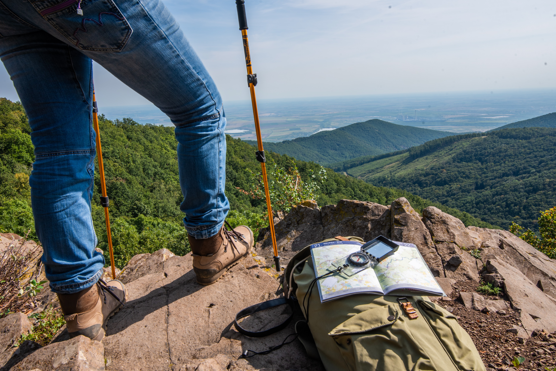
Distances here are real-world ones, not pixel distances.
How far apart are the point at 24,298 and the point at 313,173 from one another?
7298 mm

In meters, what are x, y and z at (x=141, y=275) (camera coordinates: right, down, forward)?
(-1.31, 0.87, 2.74)

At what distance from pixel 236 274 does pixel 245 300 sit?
30 cm

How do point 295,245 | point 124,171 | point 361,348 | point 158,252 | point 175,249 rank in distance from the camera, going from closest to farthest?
point 361,348
point 158,252
point 295,245
point 175,249
point 124,171

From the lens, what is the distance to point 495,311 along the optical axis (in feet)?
6.60

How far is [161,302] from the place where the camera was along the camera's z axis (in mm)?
2029

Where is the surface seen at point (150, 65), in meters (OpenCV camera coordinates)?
(-0.55, -0.52, 1.24)

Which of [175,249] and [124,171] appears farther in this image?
[124,171]

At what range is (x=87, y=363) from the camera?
4.33ft

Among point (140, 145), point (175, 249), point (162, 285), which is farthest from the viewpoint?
point (140, 145)

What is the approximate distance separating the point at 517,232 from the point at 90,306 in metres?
13.8

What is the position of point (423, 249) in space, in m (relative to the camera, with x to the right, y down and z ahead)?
(1.47, 0.64, 2.87)

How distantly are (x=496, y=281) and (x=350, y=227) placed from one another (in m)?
1.64

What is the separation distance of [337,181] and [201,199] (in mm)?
41138

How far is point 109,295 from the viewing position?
6.01 ft

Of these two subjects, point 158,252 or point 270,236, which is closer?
point 158,252

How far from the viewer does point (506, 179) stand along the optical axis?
75.4 meters

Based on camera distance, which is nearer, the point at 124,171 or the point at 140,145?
the point at 124,171

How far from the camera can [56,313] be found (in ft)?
7.16

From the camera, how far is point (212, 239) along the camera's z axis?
1.91m

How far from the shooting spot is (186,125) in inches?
58.8

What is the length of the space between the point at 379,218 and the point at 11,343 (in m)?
3.48

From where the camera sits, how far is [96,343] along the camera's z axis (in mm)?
1511
